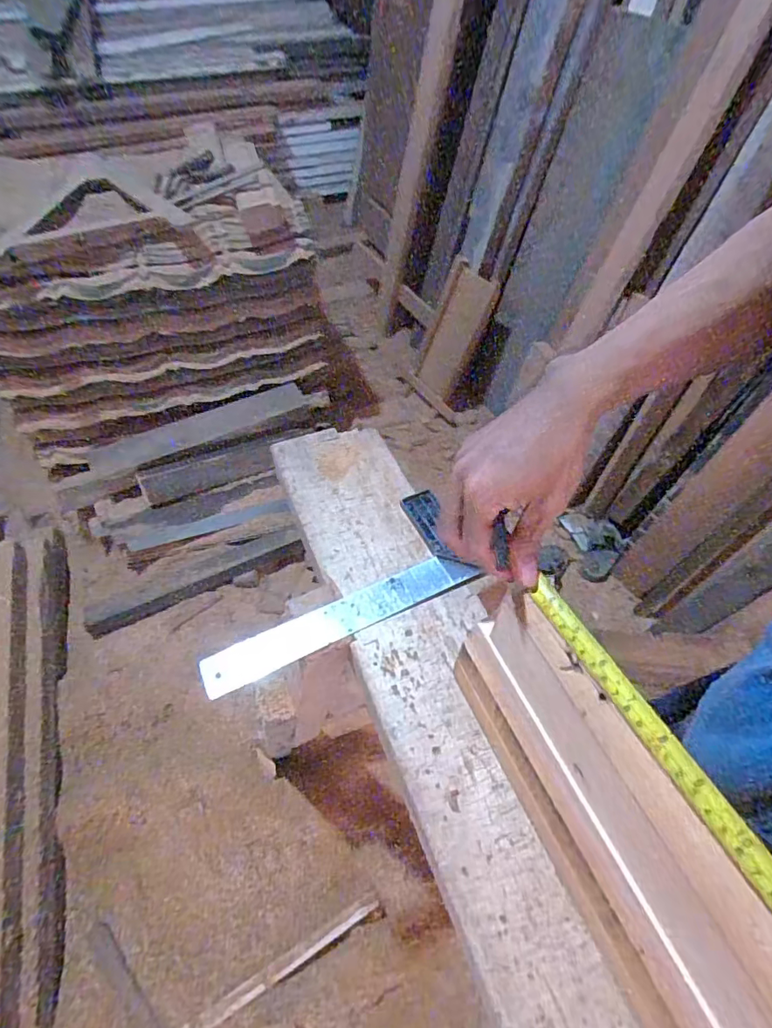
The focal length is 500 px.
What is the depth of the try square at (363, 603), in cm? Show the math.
Opposite edges: (198, 664), (504, 523)
Physical size: about 36.3 cm
Apparent size = sqrt((504 - 198)^2 + (664 - 523)^2) = 337 px
Distance = focal length * physical size / apparent size = 500 * 36.3 / 337 = 53.9 cm
